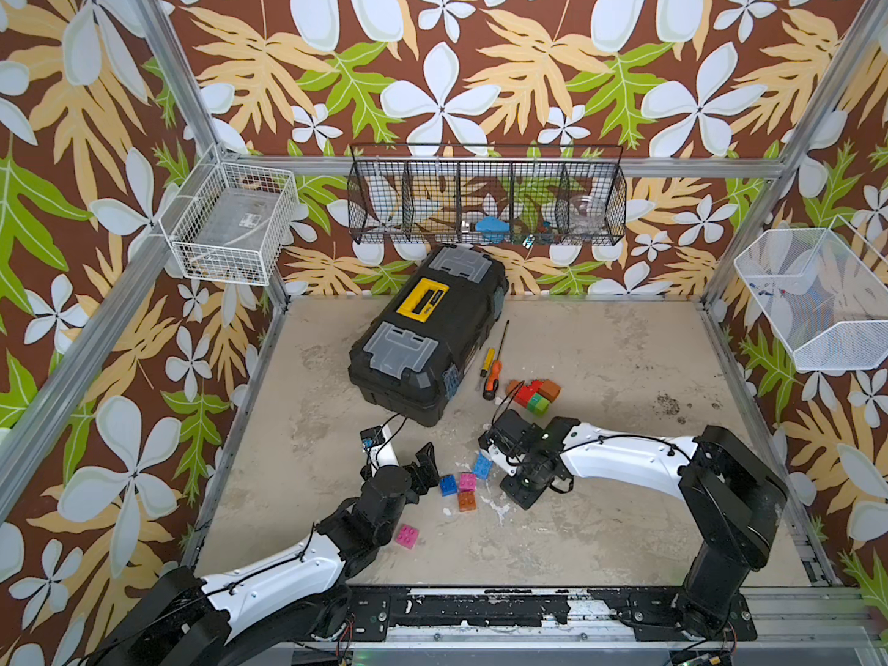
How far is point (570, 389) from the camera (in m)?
1.05
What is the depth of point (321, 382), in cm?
106.1
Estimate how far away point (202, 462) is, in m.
0.91
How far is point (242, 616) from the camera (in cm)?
46.4
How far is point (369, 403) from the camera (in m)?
1.01
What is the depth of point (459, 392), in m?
1.04
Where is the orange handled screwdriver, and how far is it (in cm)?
(494, 373), 106.0 cm
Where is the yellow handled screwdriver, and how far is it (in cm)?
(490, 356), 109.2 cm
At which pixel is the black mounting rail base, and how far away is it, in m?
(377, 614), 0.755 m
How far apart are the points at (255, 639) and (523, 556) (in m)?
0.46
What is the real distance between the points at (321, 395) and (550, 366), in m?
0.54
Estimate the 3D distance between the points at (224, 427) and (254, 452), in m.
0.12
